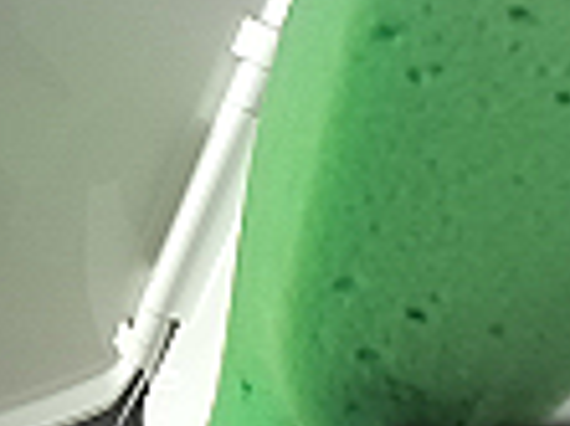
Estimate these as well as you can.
Is the point at (156, 295) more than 10 centimetres from where the picture was taken?
Yep.
What depth does the camera see the point at (161, 259) at? Answer in a sentence.
The depth is 26.8 centimetres.
If you measured from the camera, would the point at (151, 341) or the point at (249, 74) be closer? Tell me briefly.
Should be the point at (249, 74).
Quick check: how far is the point at (207, 156) from the point at (156, 295)? Answer in a sentence.
I'd say 9.2 centimetres.
What's the straight distance from the point at (213, 223) over to the point at (218, 187)? Tell me briefly.
roughly 2.2 centimetres
Depth estimate for the point at (207, 156), please. Answer in a sentence.
The camera is 24.8 centimetres from the point at (207, 156).
Please report the distance between the lens and the point at (213, 223). Tell me briefly.
Estimated at 25.7 centimetres.
